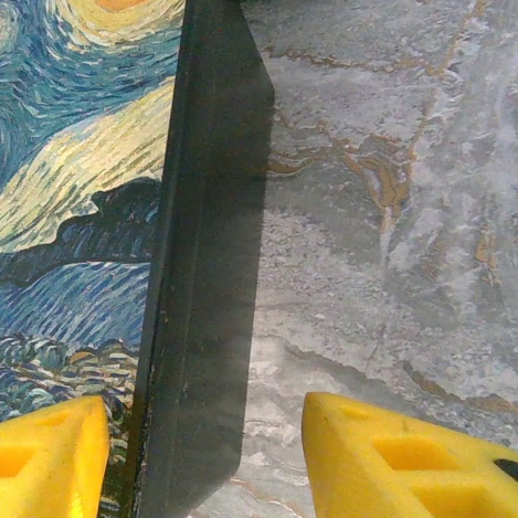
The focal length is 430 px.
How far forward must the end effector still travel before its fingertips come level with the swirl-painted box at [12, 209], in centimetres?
Roughly 4.1 centimetres
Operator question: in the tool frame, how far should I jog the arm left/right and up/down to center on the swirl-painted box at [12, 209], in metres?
0.052 metres left, 0.033 metres up
